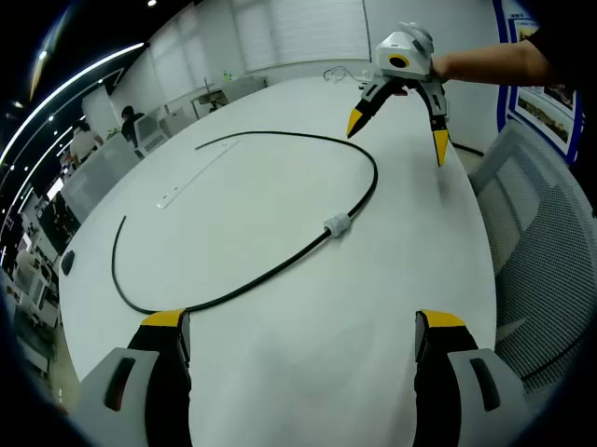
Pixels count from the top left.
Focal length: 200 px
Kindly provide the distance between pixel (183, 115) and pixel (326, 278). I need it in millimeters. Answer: Roughly 3674 millimeters
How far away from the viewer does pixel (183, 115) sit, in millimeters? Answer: Roughly 2544 millimeters
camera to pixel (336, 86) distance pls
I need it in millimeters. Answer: Roughly 993 millimeters
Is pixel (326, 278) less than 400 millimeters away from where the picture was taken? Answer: Yes
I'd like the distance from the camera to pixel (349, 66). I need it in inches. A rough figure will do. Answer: Roughly 67 inches
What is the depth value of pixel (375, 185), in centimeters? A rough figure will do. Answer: Roughly 29 centimeters
